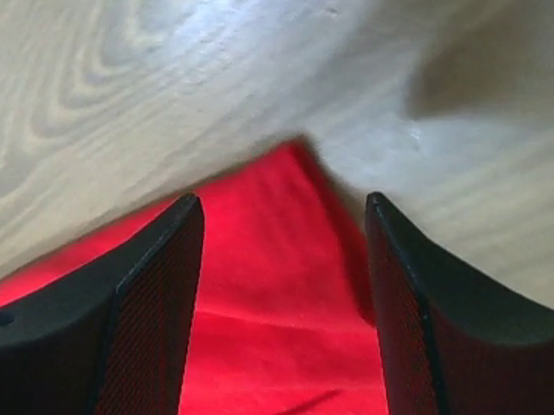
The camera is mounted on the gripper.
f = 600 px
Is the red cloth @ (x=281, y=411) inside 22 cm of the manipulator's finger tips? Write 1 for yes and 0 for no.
1
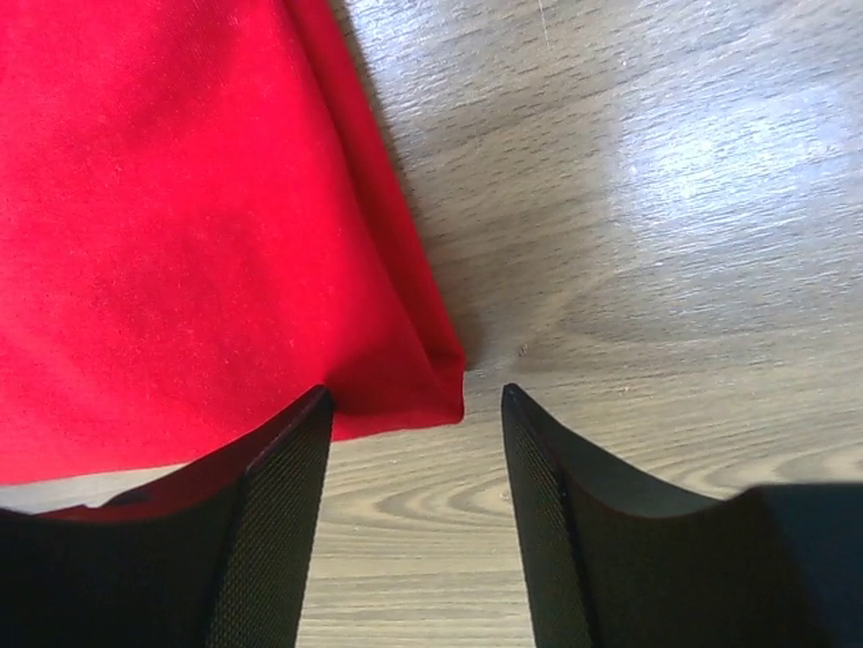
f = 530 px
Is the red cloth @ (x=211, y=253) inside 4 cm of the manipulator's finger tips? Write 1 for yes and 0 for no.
0
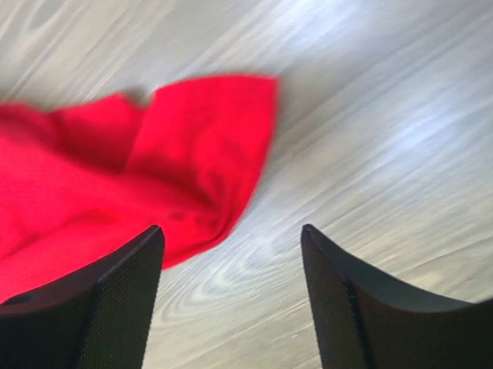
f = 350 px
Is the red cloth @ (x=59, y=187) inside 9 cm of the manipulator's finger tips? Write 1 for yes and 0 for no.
0
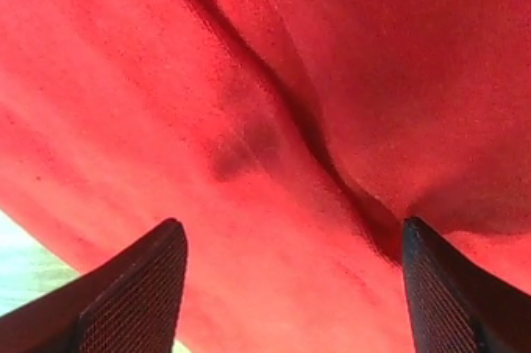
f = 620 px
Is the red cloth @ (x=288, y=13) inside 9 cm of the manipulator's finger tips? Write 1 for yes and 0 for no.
1
